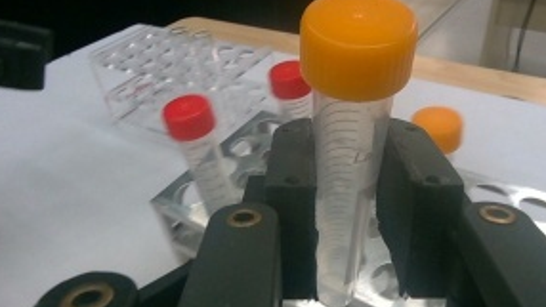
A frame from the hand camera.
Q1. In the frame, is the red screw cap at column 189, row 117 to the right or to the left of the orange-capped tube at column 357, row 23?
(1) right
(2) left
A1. 2

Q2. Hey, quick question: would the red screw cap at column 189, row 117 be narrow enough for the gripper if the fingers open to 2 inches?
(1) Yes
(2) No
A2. 1

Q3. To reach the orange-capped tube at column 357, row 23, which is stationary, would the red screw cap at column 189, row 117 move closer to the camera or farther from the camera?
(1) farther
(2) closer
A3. 2

